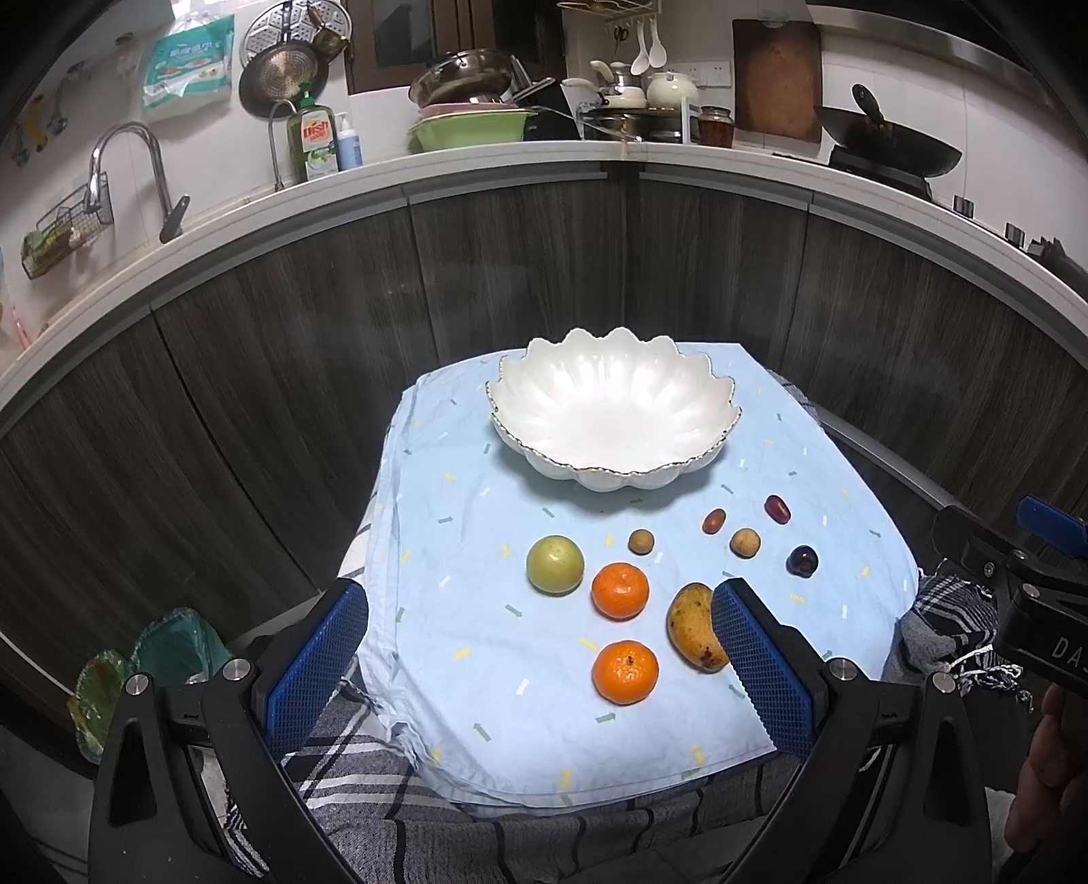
Query: which is nearer, the dark plum at <801, 562> or the white scalloped bowl at <616, 415>
Reply in plain English.
Result: Looking at the dark plum at <801, 562> and the white scalloped bowl at <616, 415>, the camera sits closer to the dark plum.
Query: Before the grasp: does the green fruit at <555, 563> fit within a 10 cm grip aperture? Return a boolean.
Result: true
Query: What depth would a depth sensor at the camera report for the yellow mango at <692, 636>? Reply in plain English.
Result: In this image, the depth of the yellow mango at <692, 636> is roughly 27.0 cm.
Query: Range to the light blue cloth at <477, 708>? Reply in plain English.
Result: Relative to the camera, the light blue cloth at <477, 708> sits at a depth of 26.7 cm.
